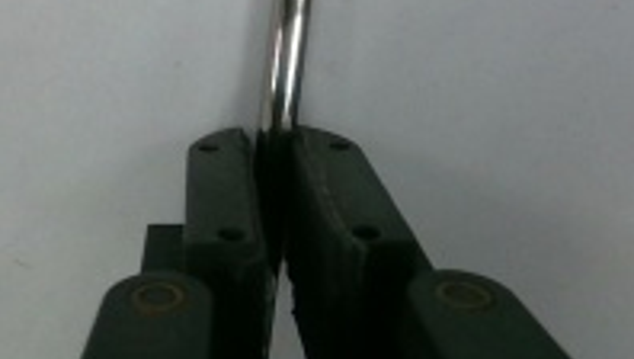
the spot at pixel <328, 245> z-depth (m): 0.076
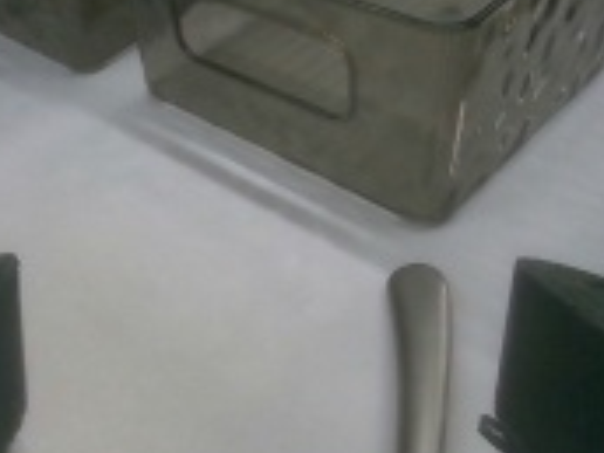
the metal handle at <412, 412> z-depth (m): 0.215
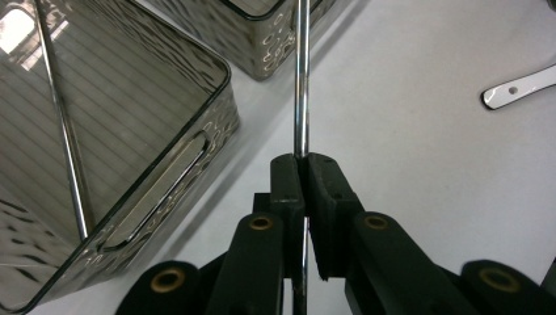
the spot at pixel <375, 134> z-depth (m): 0.224
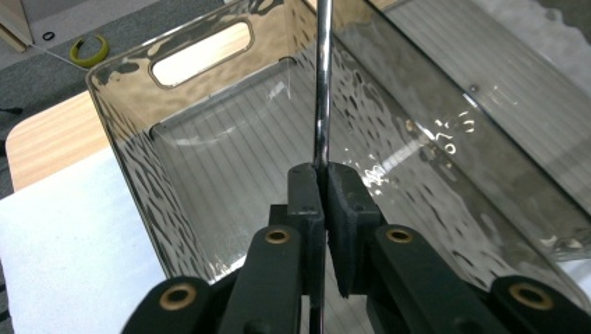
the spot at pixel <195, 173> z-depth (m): 0.245
